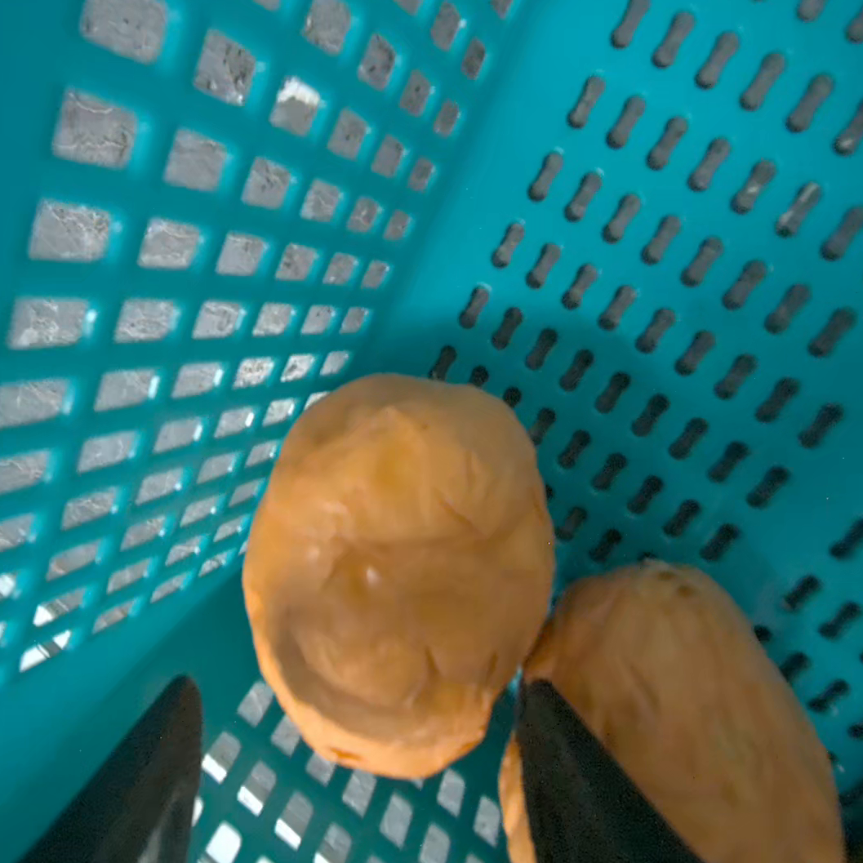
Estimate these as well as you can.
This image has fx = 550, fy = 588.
<question>What's the distance from the claw tips to the teal basket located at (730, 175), in millimetres?</question>
<answer>112 millimeters</answer>
